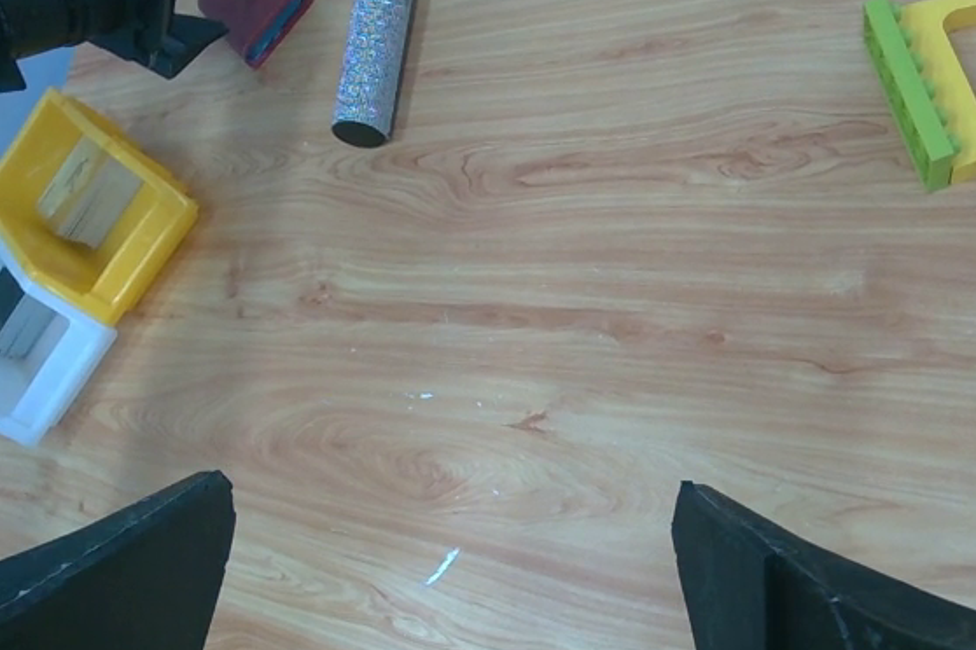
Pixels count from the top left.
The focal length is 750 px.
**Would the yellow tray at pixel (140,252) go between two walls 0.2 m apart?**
Yes.

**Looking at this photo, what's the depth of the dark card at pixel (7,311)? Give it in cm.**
Approx. 65.0 cm.

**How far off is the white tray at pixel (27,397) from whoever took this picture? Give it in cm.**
Approx. 59.3 cm.

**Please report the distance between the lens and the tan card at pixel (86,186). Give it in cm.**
Approx. 63.1 cm.

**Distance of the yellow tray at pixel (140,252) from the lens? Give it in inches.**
Approx. 22.7 in.

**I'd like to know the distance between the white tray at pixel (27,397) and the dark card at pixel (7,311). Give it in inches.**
Approx. 4.3 in.

